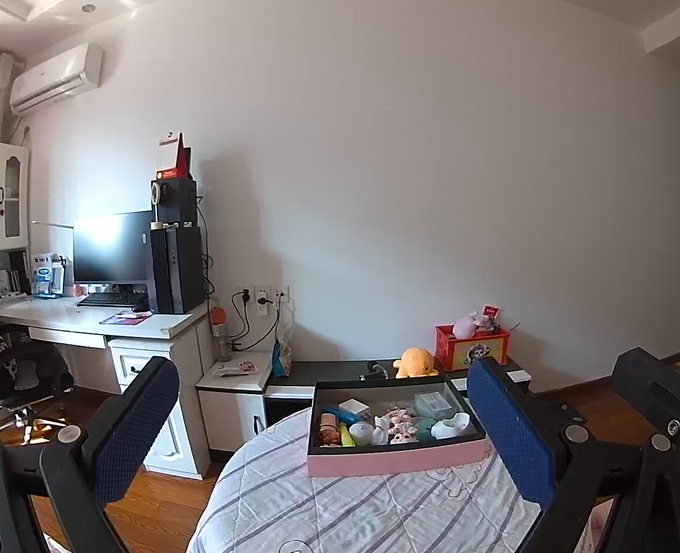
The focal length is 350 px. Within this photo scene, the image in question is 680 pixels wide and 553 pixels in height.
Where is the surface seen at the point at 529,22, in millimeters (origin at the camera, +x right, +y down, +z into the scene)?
(1215, -1536, 1496)

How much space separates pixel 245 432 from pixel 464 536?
125.9 centimetres

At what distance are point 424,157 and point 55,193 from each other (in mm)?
2226

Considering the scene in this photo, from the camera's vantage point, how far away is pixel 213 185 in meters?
1.629

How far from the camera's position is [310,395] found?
137.4cm

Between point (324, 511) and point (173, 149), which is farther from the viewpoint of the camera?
point (173, 149)

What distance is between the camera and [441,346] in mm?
1628

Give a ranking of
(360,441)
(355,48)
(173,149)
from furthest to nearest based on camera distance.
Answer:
(355,48)
(173,149)
(360,441)

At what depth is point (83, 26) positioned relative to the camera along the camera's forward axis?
1431 mm

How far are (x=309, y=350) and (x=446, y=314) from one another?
2.363ft

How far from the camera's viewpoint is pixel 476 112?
5.223 feet

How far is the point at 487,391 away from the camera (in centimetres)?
9.6

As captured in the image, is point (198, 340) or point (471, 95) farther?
point (471, 95)

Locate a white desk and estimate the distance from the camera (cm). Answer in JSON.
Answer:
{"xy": [101, 327], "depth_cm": 116.9}

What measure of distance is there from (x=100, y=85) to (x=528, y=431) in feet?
8.010

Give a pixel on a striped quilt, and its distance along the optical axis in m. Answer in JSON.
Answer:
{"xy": [357, 537], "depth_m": 0.347}

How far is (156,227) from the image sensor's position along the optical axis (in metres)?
1.310

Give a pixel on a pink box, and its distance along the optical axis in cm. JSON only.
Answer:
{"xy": [392, 462], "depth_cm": 47.5}

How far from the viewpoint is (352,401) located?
2.209 feet

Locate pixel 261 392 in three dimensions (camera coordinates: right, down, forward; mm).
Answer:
(-315, 476, 1350)
